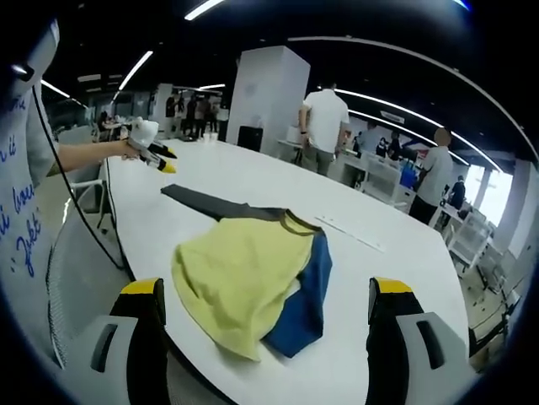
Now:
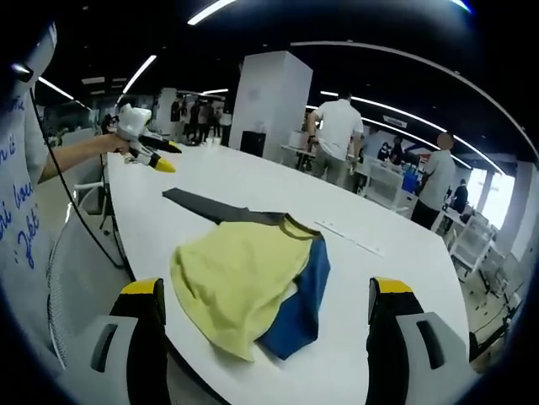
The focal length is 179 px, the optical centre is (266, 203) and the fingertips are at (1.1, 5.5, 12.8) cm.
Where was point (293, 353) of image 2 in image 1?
[299, 351]
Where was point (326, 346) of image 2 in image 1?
[329, 343]
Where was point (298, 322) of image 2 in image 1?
[303, 319]
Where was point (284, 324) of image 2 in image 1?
[288, 322]
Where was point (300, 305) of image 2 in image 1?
[304, 302]
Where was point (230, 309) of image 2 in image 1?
[234, 308]
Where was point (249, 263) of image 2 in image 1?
[252, 260]
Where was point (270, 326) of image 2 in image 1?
[275, 325]
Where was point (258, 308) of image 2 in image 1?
[263, 306]
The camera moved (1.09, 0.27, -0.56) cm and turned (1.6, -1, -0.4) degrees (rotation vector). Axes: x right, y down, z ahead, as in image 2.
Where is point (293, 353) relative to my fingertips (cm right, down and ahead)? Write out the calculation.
Match in image 1: (299, 351)
Lens distortion: too large to triangulate
Depth ≈ 19.3 cm
Right of the camera ≈ 3.9 cm
Down from the camera ≈ 22.3 cm
From the fingertips = (right, down, depth) - fingertips = (3.9, 22.3, 19.3) - (1.1, 5.5, 12.8) = (2.8, 16.8, 6.5) cm
Between the fingers? no
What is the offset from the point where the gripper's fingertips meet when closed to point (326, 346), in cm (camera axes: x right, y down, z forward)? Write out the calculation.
Match in image 1: (329, 343)
Lens distortion: too large to triangulate
Depth ≈ 22.1 cm
Right of the camera ≈ 10.3 cm
Down from the camera ≈ 24.7 cm
From the fingertips = (right, down, depth) - fingertips = (10.3, 24.7, 22.1) - (1.1, 5.5, 12.8) = (9.2, 19.2, 9.3) cm
Between the fingers? no
